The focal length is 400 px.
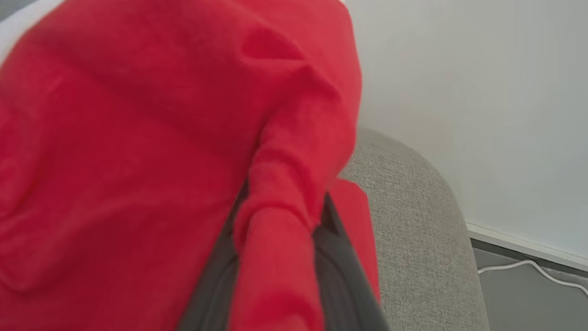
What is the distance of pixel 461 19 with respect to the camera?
372 mm

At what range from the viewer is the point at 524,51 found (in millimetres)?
399

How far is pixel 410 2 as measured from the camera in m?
0.361

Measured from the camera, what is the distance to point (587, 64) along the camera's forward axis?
0.404 m

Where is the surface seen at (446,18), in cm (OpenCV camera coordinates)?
(14.7, -14.2, 37.3)

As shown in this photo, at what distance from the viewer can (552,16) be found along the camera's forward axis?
14.21 inches

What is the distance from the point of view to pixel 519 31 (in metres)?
0.378

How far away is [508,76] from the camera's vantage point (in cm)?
43.1

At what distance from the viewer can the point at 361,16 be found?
1.244 ft

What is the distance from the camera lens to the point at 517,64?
1.361 feet
